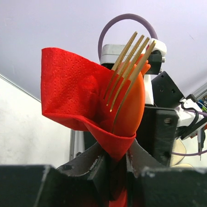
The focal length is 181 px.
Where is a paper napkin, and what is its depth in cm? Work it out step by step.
Position in the image: (67, 87)
Opposite edges: (68, 127), (105, 68)
Apparent size = sqrt((105 - 68)^2 + (127 - 68)^2) = 70 px
True size: about 4.3 cm
Depth = focal length * true size / apparent size = 181 * 4.3 / 70 = 11.1 cm
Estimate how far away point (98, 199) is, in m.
0.06
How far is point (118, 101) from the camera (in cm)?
10.6
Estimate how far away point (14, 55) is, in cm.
58.6
